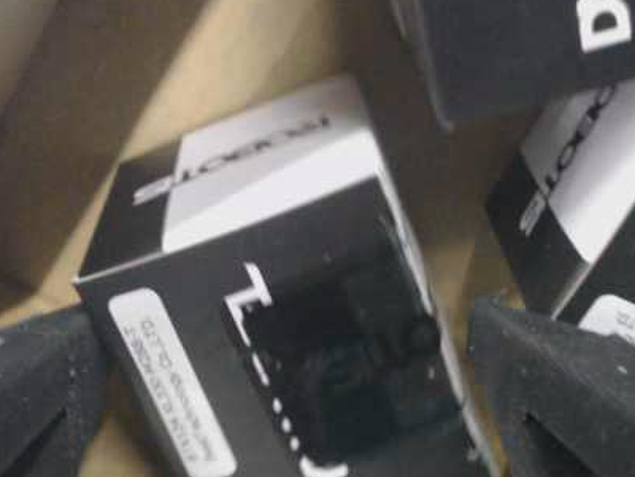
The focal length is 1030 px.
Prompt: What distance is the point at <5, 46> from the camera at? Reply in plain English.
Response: Maybe 6.1 inches.

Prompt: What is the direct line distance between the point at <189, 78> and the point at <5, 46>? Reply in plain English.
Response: Roughly 1.8 inches in a straight line.

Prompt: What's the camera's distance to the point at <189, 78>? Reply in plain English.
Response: Roughly 7.6 inches.

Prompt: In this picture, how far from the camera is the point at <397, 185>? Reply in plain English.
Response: Maybe 8.0 inches.

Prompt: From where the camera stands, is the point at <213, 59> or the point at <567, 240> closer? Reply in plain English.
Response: Should be the point at <567, 240>.

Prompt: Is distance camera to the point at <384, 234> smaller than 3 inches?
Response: Nope

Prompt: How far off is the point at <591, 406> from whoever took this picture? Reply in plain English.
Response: Roughly 4.4 inches from the viewpoint.

